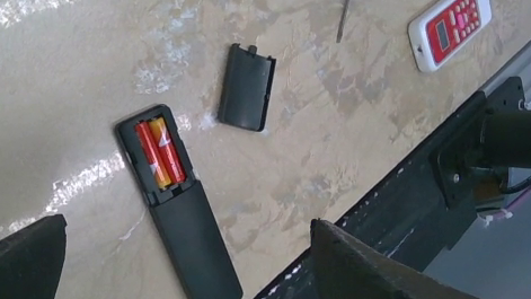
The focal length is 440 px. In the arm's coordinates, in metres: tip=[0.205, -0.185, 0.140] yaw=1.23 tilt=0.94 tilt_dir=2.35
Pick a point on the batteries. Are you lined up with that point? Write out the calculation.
Batteries: at (159, 152)
Spot straight below the gripper: (80, 187)
Offset right in the picture ≈ 0.046 m
Offset up in the picture ≈ 0.020 m
Picture right, in the arm's axes = (cos(yaw), sin(yaw)) = (cos(1.23), sin(1.23)) = (0.334, 0.942)
Picture up, in the arm's axes = (-sin(yaw), cos(yaw)) = (-0.942, 0.334)
Move = offset right × picture right + offset up × picture up = 0.046 × (0.334, 0.942) + 0.020 × (-0.942, 0.334) = (-0.003, 0.050) m
Target = tip + move = (0.205, -0.185) + (-0.003, 0.050) = (0.202, -0.135) m
Length of the move = √((-0.003)² + 0.050²) = 0.050 m
Lined up (within 0.02 m)? 0.050 ≥ 0.02, so no
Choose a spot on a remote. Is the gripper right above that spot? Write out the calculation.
Remote: at (186, 222)
Spot straight below the gripper: (80, 187)
Offset right in the picture ≈ 0.065 m
Offset up in the picture ≈ -0.026 m
Picture right, in the arm's axes = (cos(yaw), sin(yaw)) = (cos(1.23), sin(1.23)) = (0.334, 0.942)
Picture up, in the arm's axes = (-sin(yaw), cos(yaw)) = (-0.942, 0.334)
Move = offset right × picture right + offset up × picture up = 0.065 × (0.334, 0.942) + (-0.026) × (-0.942, 0.334) = (0.046, 0.053) m
Target = tip + move = (0.205, -0.185) + (0.046, 0.053) = (0.251, -0.132) m
Length of the move = √(0.046² + 0.053²) = 0.070 m
Lined up (within 0.02 m)? 0.070 ≥ 0.02, so no
